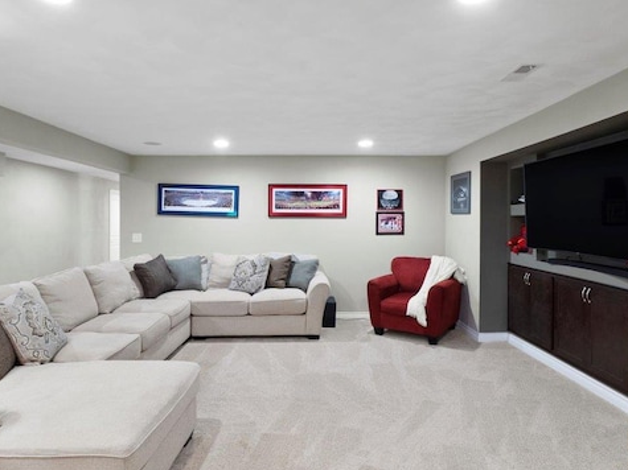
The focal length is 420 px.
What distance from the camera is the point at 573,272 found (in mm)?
3691

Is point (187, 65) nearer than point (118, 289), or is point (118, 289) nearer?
point (187, 65)

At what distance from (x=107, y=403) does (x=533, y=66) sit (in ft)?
9.64

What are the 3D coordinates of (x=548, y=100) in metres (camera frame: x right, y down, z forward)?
(1.77, -1.01, 3.15)

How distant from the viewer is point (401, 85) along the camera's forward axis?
112 inches

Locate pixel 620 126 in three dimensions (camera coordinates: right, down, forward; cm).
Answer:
(216, -77, 293)

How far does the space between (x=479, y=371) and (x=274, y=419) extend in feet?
6.54

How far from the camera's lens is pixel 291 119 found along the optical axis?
383 centimetres

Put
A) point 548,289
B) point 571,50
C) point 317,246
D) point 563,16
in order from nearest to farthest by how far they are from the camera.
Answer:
point 563,16, point 571,50, point 548,289, point 317,246

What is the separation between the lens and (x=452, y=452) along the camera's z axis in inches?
97.3

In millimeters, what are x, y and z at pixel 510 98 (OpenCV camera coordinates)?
(1462, -1017, 3097)

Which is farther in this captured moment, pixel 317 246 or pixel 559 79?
pixel 317 246

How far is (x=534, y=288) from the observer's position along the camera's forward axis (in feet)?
13.8

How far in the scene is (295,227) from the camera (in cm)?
597

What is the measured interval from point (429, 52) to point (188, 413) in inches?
96.4

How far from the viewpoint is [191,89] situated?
9.76ft

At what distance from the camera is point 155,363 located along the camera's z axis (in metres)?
2.55

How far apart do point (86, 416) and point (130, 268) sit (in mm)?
3343

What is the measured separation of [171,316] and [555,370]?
3.64 metres

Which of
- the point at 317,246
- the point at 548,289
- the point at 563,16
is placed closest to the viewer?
the point at 563,16

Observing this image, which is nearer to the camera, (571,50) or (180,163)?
(571,50)

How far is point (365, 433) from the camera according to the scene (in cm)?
268

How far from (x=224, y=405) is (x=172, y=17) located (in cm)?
252
